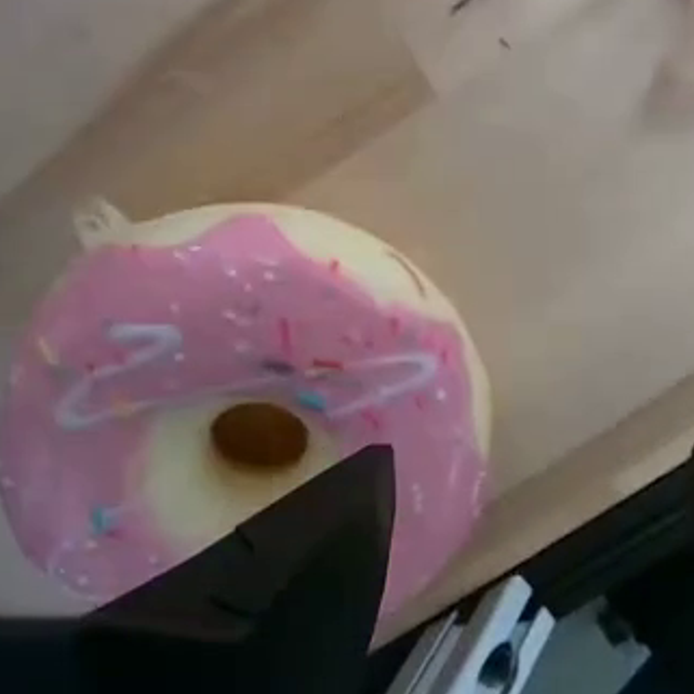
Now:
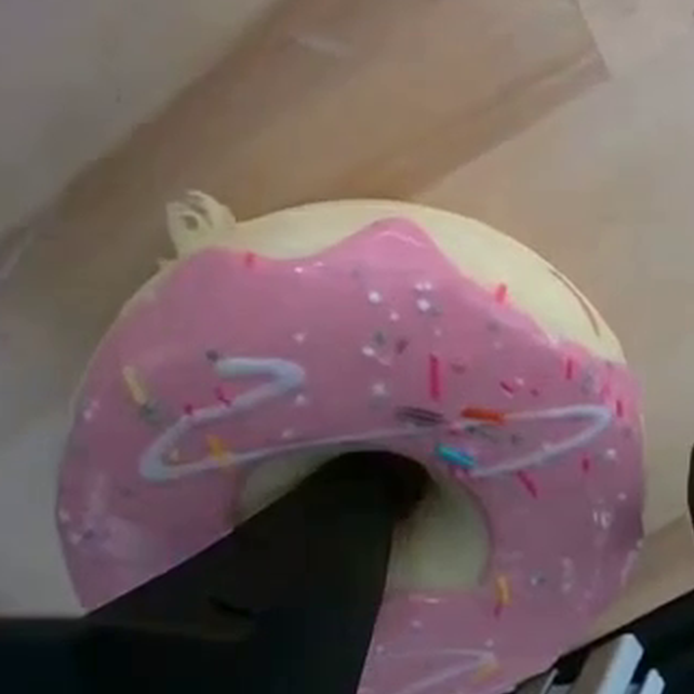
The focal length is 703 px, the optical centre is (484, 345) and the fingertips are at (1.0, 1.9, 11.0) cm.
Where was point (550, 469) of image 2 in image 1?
[389, 408]
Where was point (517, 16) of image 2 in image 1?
[355, 51]
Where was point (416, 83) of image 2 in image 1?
[277, 108]
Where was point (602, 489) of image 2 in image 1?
[437, 424]
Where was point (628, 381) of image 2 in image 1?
[454, 336]
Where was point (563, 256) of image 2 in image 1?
[417, 246]
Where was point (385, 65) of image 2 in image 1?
[251, 95]
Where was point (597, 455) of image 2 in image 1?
[429, 395]
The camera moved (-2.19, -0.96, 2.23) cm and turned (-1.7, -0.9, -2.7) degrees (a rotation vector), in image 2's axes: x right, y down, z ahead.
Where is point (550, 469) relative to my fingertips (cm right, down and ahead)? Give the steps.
Same point in image 1: (389, 408)
Lens distortion: small
Corrected for the turn = (389, 408) rotated by (1.7, 0.9, 2.7) degrees = (398, 383)
Shift in x = 398 - 550 = -152 px
Pixels from centre = 398 - 484 = -86 px
Depth = (focal length × move right - pixels from centre × move ahead) / shift = (703 × (-2.19) - (-86) × 2.23) / (-152) = (-1539.57 - (-191.78)) / (-152) = -1347.79 / (-152) = 8.9 cm
Right of the camera = (x - centre x) × depth / focal length = (550 - 484) × 8.9 / 703 = 0.8 cm
Down from the camera = (y - centre y) × depth / focal length = (469 - 345) × 8.9 / 703 = 1.6 cm
From the fingertips = (right, down, depth) - fingertips = (0.8, 1.6, 8.9) - (1.0, 1.9, 11.0) = (-0.2, -0.3, -2.1) cm
Between the fingers? maybe
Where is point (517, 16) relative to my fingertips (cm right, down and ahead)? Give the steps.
Same point in image 1: (355, 51)
Lens distortion: small
Corrected for the turn = (355, 51) rotated by (1.7, 0.9, 2.7) degrees = (379, 21)
Shift in x = 379 - 517 = -138 px
Pixels from centre = 379 - 484 = -105 px
Depth = (focal length × move right - pixels from centre × move ahead) / shift = (703 × (-2.19) - (-105) × 2.23) / (-138) = (-1539.57 - (-234.15)) / (-138) = -1305.42 / (-138) = 9.5 cm
Right of the camera = (x - centre x) × depth / focal length = (517 - 484) × 9.5 / 703 = 0.4 cm
Down from the camera = (y - centre y) × depth / focal length = (16 - 345) × 9.5 / 703 = -4.4 cm
From the fingertips = (right, down, depth) - fingertips = (0.4, -4.4, 9.5) - (1.0, 1.9, 11.0) = (-0.6, -6.3, -1.5) cm
Between the fingers? no
